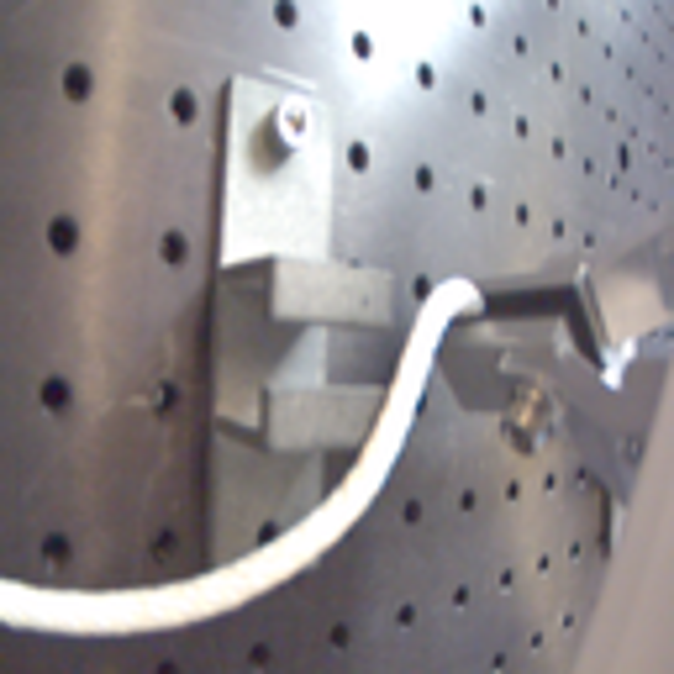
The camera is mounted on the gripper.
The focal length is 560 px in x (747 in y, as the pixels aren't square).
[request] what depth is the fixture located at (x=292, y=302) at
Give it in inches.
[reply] Maybe 4 inches.
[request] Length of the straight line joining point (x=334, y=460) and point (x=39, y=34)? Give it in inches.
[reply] Around 4 inches, point to point.
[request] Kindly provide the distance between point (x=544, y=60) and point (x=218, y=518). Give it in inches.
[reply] Roughly 7 inches in a straight line.
